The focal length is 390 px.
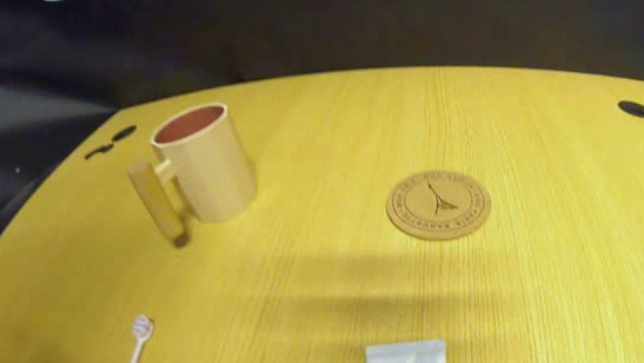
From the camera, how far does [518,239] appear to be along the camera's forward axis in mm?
271

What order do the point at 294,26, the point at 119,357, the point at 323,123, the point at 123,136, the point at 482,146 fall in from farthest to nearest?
the point at 123,136 → the point at 294,26 → the point at 323,123 → the point at 482,146 → the point at 119,357

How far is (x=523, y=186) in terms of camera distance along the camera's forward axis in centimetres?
32.3

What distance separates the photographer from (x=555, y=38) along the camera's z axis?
0.48m

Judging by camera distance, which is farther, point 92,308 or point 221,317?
point 92,308

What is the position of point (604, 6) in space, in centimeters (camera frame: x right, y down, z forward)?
(40.0, -33.8, 40.6)

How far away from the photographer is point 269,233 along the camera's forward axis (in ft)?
1.12

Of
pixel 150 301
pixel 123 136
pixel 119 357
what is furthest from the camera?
pixel 123 136

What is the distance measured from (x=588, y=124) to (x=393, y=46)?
1.064 ft

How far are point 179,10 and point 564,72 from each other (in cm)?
65.5

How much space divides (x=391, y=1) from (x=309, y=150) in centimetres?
28.9

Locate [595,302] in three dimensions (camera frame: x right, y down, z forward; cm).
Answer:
(19.1, 9.3, 20.3)

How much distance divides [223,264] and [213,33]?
1.525 ft

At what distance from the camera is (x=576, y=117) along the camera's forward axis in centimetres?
41.1

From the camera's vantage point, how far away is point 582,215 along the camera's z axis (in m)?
0.28

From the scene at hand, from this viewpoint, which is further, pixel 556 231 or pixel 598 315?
pixel 556 231

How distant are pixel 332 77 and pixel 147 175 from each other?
0.43 metres

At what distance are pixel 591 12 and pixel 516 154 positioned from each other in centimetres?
34.4

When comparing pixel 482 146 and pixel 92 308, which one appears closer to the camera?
pixel 92 308

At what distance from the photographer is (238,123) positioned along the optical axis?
0.56 m

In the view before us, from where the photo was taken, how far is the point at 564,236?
0.26 m

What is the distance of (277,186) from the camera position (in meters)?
0.40

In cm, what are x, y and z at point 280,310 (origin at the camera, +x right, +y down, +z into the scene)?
(-3.4, 10.6, 26.7)
